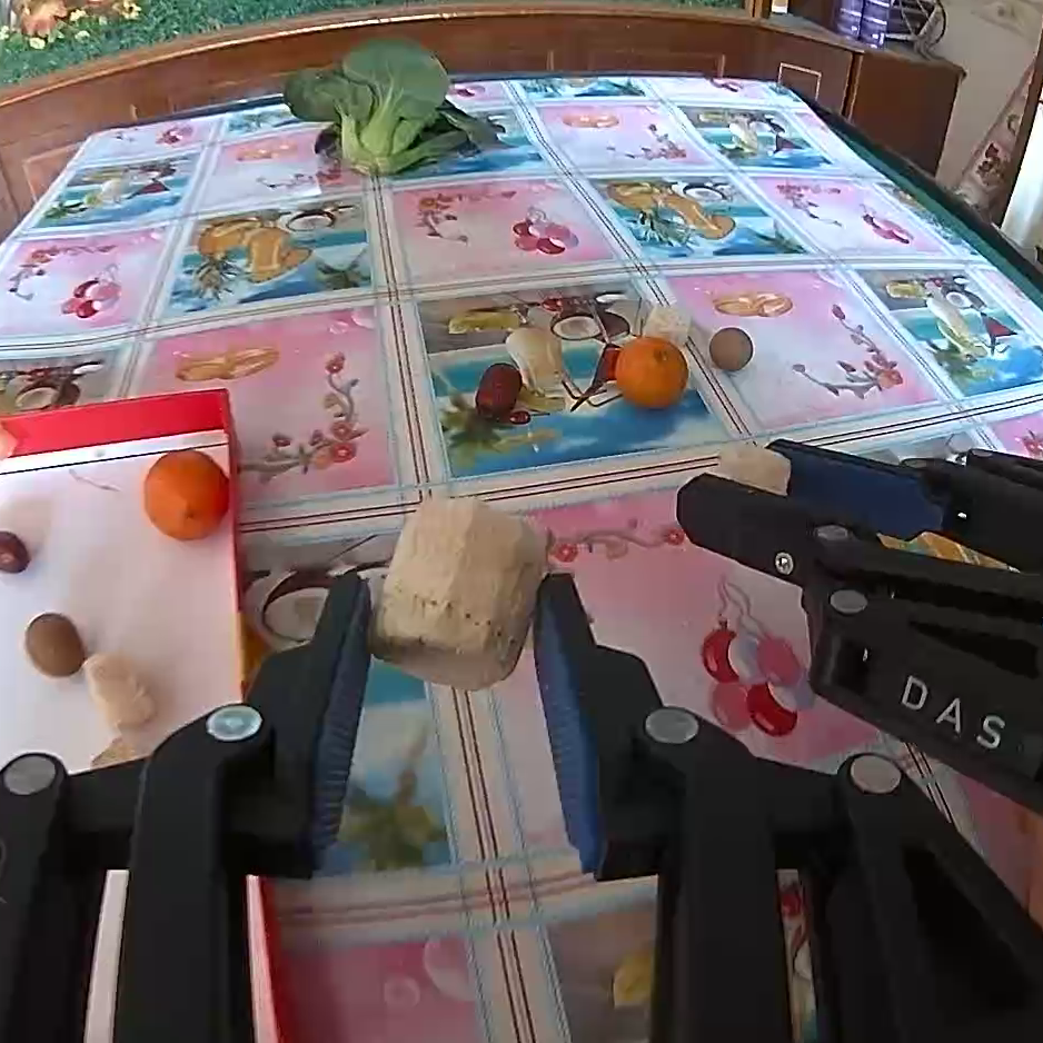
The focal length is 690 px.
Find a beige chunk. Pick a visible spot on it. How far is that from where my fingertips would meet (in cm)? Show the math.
Where the fingertips would meet: pixel (446, 604), depth ≈ 13.1 cm
Beige chunk: pixel (457, 594), depth ≈ 10.7 cm
Forward = object depth − fingertip depth = 10.7 − 13.1 = -2.4 cm
Right of the fingertips ≈ 0.2 cm
Down from the fingertips ≈ -0.8 cm
Total distance = √(forward² + right² + down²) = √((-2.4)² + 0.2² + (-0.8)²) = 2.5 cm
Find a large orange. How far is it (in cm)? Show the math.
Location: (649, 368)
Opposite edges: (651, 337), (651, 407)
Span in pixels = 407 − 337 = 70 px
Real span ≈ 3.1 cm
Distance = focal length × real span ÷ span in pixels = 690 × 3.1 ÷ 70 = 30.6 cm
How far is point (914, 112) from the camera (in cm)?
128.9
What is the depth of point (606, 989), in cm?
13.5
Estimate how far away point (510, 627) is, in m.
0.109
